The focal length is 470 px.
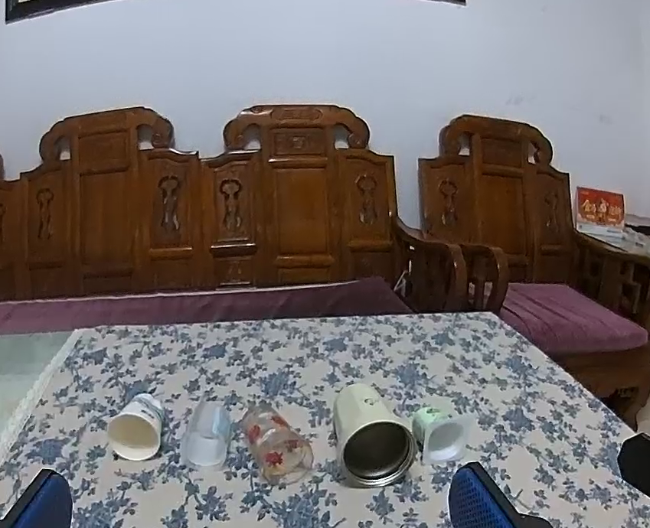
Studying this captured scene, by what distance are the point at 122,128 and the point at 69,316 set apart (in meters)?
0.711

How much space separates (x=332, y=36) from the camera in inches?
64.15

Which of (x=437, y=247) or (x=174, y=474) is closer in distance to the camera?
(x=174, y=474)

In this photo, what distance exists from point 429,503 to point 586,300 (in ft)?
4.460

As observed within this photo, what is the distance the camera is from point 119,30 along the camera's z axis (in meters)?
1.498

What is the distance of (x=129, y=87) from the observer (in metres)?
1.552

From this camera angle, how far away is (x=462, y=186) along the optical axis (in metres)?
1.762

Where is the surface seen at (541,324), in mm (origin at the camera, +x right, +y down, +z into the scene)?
(636, 152, 1265)

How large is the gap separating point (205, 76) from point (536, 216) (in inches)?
54.49

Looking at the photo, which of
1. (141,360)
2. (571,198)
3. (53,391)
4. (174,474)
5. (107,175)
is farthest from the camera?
(571,198)

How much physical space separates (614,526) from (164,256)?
1534mm

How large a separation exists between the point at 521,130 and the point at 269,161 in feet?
3.379

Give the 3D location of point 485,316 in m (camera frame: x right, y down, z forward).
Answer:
(0.389, 0.115, 1.084)

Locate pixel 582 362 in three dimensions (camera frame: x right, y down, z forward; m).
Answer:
(0.778, 0.259, 1.237)

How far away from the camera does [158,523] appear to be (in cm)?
42.8

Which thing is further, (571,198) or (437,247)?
(571,198)

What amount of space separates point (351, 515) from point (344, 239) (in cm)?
128.6

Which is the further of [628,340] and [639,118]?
[639,118]

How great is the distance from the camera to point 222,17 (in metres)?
1.552

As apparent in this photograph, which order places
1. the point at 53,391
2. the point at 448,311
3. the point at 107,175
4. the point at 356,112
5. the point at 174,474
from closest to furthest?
1. the point at 174,474
2. the point at 53,391
3. the point at 448,311
4. the point at 107,175
5. the point at 356,112

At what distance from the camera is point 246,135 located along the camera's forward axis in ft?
5.379

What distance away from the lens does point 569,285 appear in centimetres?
179.6

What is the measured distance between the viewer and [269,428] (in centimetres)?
52.6
